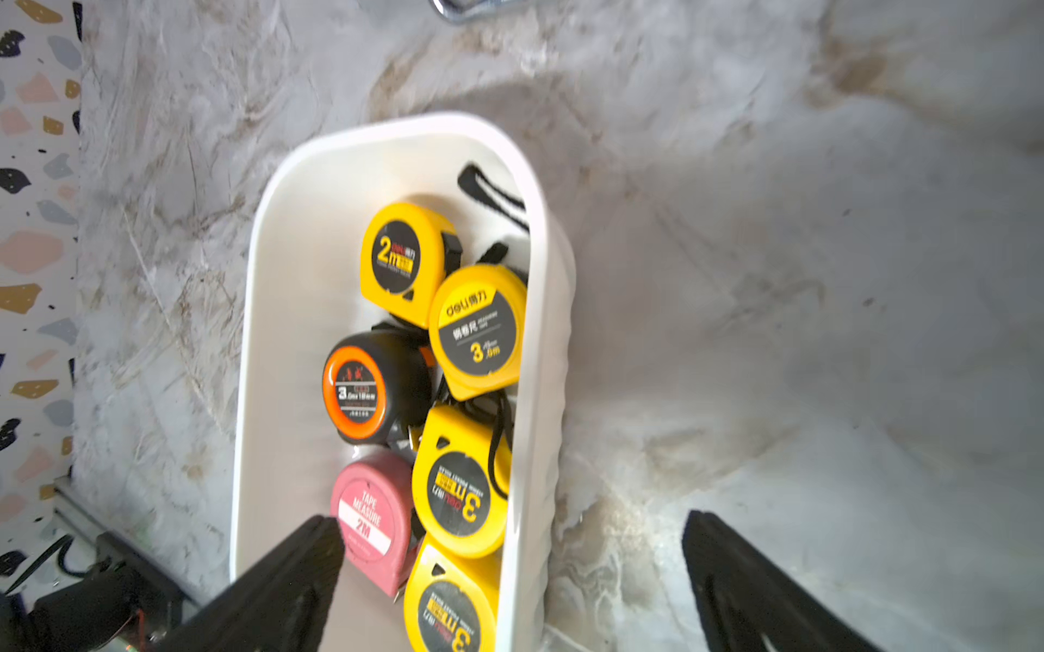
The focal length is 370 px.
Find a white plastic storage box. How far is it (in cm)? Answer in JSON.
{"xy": [353, 170], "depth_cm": 17.9}
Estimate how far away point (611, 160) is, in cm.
16.6
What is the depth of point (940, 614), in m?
0.116
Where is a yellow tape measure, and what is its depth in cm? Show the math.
Location: (411, 245)
Edge pixels: (382, 307), (432, 211)
Span in pixels = √((432 − 382)² + (307 − 211)²) = 108 px
True span ≈ 5.4 cm
Distance = focal length × true span ÷ span in pixels = 370 × 5.4 ÷ 108 = 18.5 cm
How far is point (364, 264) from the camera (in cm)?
19.7
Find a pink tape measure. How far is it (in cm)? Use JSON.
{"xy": [371, 501], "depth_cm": 20.0}
